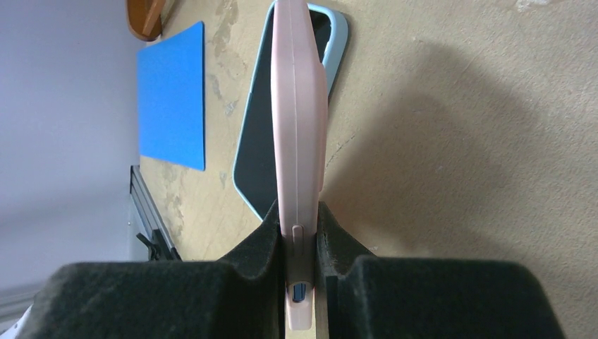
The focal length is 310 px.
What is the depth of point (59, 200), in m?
0.57
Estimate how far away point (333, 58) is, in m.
0.17
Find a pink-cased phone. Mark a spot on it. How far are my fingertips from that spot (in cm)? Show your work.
Where the fingertips would meet: pixel (301, 205), depth ≈ 15.0 cm
Pink-cased phone: pixel (297, 77), depth ≈ 7.0 cm
Ahead = object depth − fingertip depth = 7.0 − 15.0 = -8.0 cm
Right of the fingertips ≈ 0.0 cm
Down from the fingertips ≈ -3.7 cm
Distance = √(ahead² + right² + down²) = √((-8.0)² + 0.0² + (-3.7)²) = 8.8 cm
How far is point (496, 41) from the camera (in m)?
0.12
